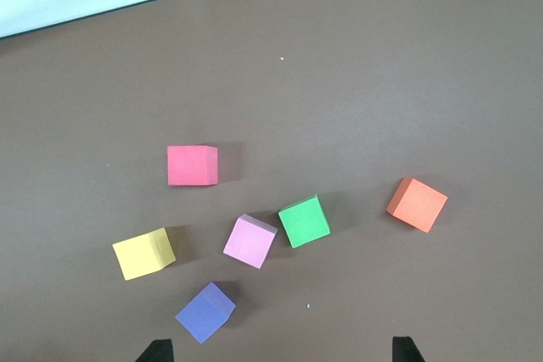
Tell me how far into the scene the green block located at <303, 220> sits, measured from the camera. Give it in millimetres. -> 556 millimeters
Can you tell me the distance from the gripper's fingers to the purple block located at <211, 308>, in millimetres? -> 448 millimeters
Where is the green block located at <303, 220> left-right relative to the gripper fingers, and how far, in millimetres? -> 9 millimeters to the right
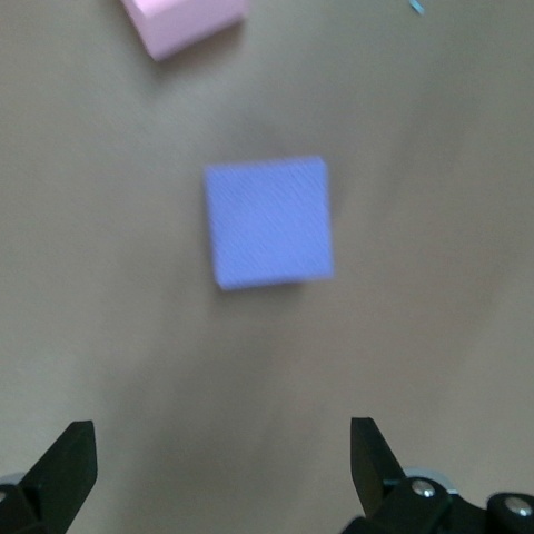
Tell me how far into the scene the pink block located at <171, 25> sits, measured from the camera. Give it in millimetres. -> 216 millimeters
Can you tell me the distance from the gripper's fingers to the purple block located at <267, 206>, in millimetres? -> 107 millimeters
Where is the pink block located at <171, 25> left-right relative to the gripper fingers, and how far, in millimetres? -> 29 millimeters to the left
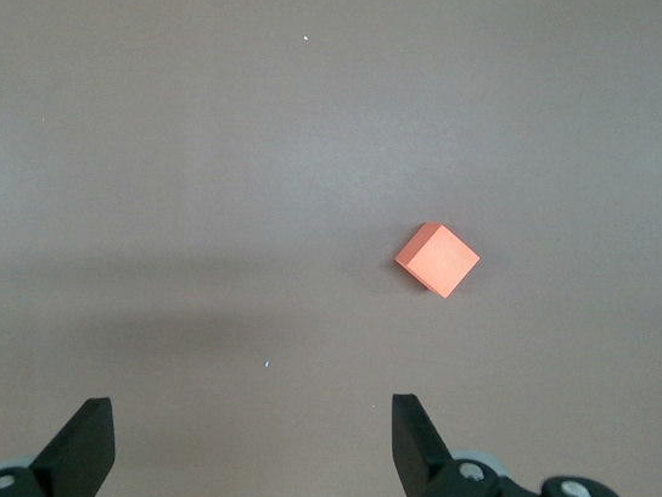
Tell me how far into the scene the orange cube located at <436, 257> sits, measured from the camera. Give it in millimetres. -> 529 millimeters
Where is the orange cube located at <436, 257> left-right relative to the gripper fingers, and how far, in millimetres? -> 185 millimeters to the right
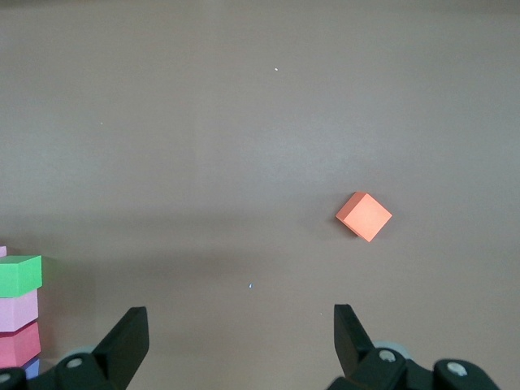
Tell me how far into the scene the orange cube located at <361, 213> sits, measured from the camera. Give it in millimetres. -> 531 millimeters
Where is the orange cube located at <361, 213> left-right relative to the gripper fingers, and how far, in millimetres? -> 183 millimeters to the right
